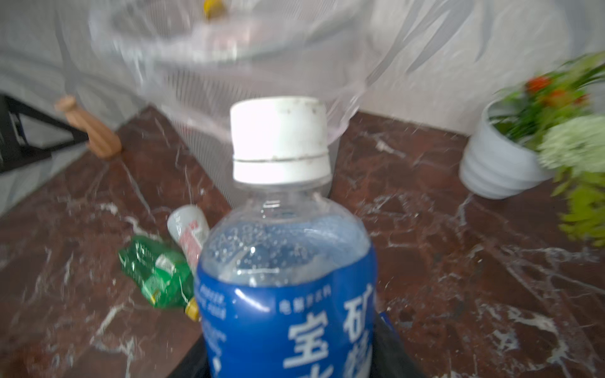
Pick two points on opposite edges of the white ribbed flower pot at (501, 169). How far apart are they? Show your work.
True size ≈ 10.9 cm
Edges: (462, 182), (516, 144)
Size in pixels = √((516 − 462)² + (182 − 144)²) = 66 px
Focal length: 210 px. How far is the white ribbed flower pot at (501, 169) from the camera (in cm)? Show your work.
Depth = focal length × true size ÷ size in pixels = 210 × 10.9 ÷ 66 = 34.7 cm
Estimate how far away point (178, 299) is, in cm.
30.0
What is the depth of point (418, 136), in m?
0.473
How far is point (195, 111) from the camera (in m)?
0.172
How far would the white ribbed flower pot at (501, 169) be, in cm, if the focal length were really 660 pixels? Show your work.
Depth = focal length × true size ÷ size in pixels = 660 × 10.9 ÷ 66 = 109.0 cm
